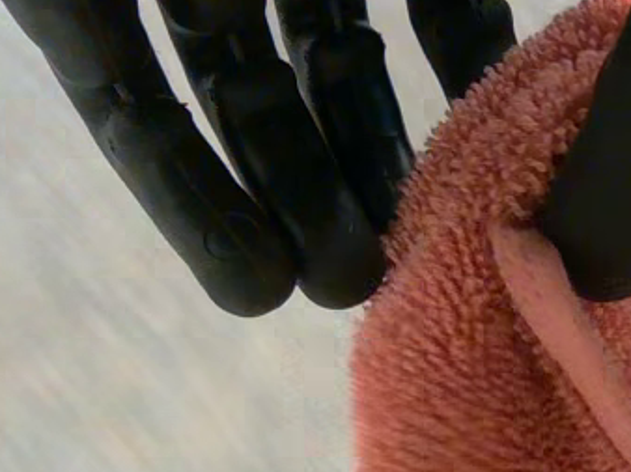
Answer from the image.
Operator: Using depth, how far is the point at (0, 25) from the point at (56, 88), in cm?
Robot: 5.6
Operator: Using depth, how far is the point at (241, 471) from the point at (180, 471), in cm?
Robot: 4.8
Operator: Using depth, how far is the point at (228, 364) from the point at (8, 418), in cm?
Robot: 16.4
